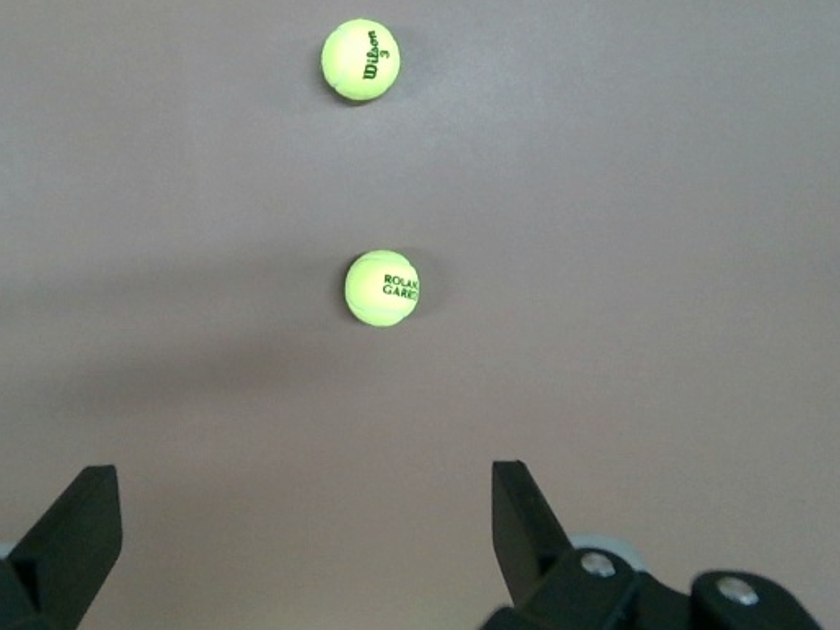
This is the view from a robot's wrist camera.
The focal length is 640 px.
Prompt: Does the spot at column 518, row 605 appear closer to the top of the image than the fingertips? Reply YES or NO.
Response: NO.

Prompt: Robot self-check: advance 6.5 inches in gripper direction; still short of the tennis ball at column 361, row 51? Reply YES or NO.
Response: YES.

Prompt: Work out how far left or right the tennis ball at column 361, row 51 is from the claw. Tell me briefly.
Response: Close to 1.0 inches right.

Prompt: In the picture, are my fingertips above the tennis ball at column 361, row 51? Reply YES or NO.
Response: NO.

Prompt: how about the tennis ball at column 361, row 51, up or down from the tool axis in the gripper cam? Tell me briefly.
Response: Up in the wrist-cam view.

